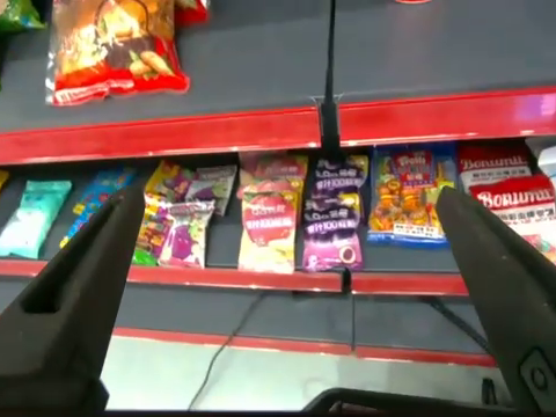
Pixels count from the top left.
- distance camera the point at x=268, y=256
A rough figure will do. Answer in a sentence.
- The depth of the point at x=268, y=256 is 73 cm.
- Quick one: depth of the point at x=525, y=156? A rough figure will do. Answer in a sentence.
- From the lens, the point at x=525, y=156 is about 71 cm away.
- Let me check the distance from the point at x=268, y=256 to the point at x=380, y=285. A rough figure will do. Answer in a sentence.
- As the crow flies, the point at x=268, y=256 to the point at x=380, y=285 is 21 cm.
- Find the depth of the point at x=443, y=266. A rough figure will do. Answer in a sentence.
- The depth of the point at x=443, y=266 is 67 cm.
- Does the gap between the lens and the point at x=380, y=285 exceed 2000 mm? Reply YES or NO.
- NO
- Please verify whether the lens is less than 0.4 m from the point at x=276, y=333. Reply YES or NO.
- NO
